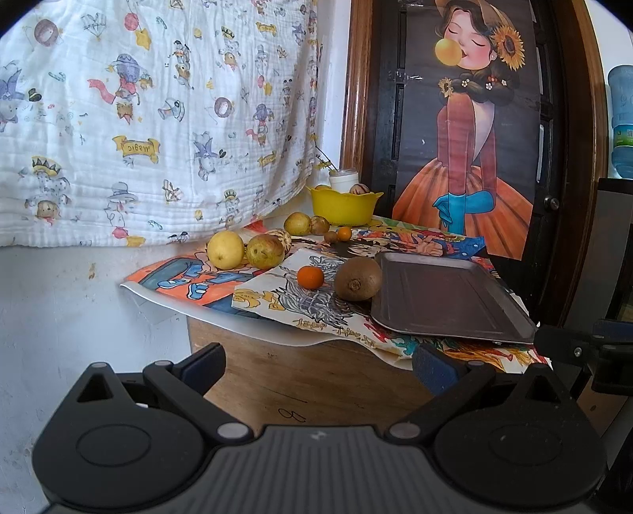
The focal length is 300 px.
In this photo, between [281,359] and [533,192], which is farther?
[533,192]

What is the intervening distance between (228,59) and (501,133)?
3.314ft

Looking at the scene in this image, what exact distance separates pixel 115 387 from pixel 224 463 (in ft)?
0.152

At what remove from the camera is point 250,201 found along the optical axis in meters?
0.516

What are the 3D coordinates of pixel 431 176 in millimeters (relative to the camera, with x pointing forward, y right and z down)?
(1009, 423, -366)

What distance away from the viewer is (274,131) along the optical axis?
53.0 centimetres

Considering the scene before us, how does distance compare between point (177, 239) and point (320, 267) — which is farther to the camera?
point (320, 267)

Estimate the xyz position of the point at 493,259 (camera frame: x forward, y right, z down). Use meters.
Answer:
(1.033, 0.700, -0.058)

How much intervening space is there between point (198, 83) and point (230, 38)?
0.117m

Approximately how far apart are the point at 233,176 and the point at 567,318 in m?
1.077

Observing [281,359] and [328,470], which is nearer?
[328,470]

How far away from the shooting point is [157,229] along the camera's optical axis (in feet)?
1.095

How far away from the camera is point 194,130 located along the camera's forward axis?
1.129ft

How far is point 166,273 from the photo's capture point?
34.1 cm

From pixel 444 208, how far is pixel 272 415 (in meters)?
0.943

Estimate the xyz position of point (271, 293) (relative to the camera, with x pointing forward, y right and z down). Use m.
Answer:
(0.317, -0.052, 0.021)

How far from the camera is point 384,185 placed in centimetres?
107.3

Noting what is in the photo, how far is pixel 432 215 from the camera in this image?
3.460 feet

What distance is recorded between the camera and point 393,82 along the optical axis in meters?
0.930

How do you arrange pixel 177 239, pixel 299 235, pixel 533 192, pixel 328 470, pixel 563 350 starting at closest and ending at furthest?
pixel 328 470 → pixel 563 350 → pixel 177 239 → pixel 299 235 → pixel 533 192

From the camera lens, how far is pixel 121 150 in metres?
0.248

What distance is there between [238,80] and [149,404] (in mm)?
466

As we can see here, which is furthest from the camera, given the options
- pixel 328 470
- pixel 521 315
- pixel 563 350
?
pixel 521 315
